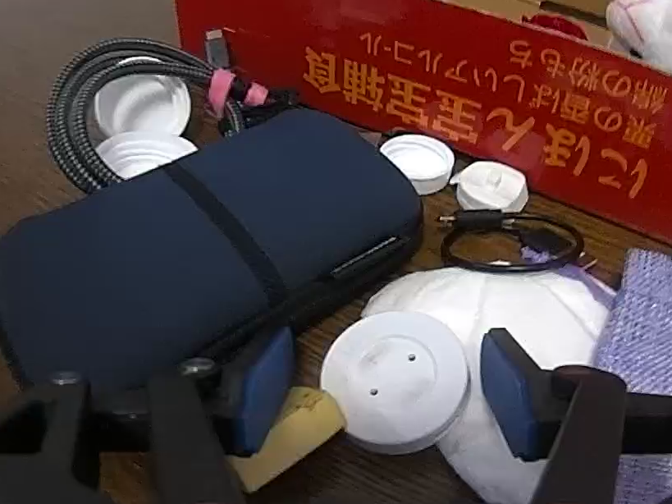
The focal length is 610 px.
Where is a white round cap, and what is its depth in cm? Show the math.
Pixel: (395, 381)
Edges: (366, 318), (434, 444)
Size in pixels = sqrt((434 - 366)^2 + (444 - 318)^2) = 143 px
Actual size ≈ 3.4 cm
Distance = focal length * actual size / size in pixels = 610 * 3.4 / 143 = 14.5 cm
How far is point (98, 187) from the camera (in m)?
0.192
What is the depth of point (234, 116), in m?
0.241
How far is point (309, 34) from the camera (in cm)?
25.9
